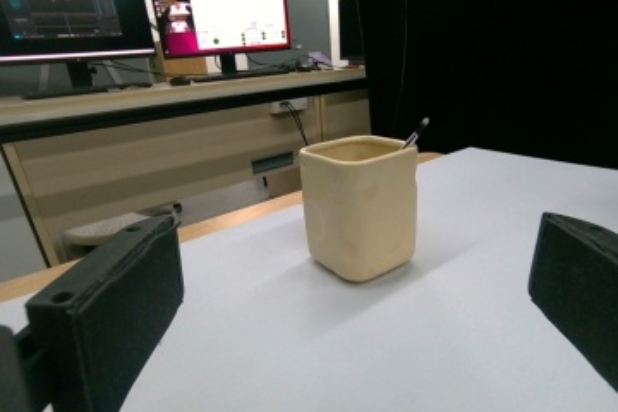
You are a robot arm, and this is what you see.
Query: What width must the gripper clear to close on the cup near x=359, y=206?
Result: 0.09 m.
